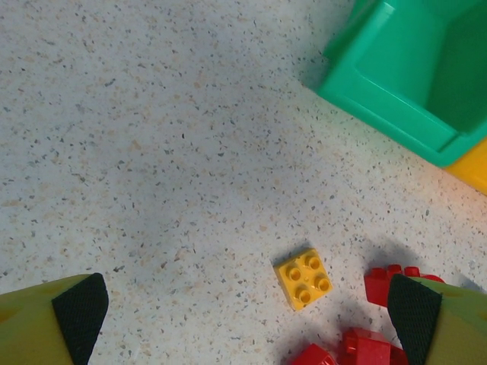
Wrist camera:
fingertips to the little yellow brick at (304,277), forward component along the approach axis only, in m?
0.082 m
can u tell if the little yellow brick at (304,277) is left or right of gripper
right
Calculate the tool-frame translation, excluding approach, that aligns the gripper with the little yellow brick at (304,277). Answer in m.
right by 0.039 m and down by 0.076 m
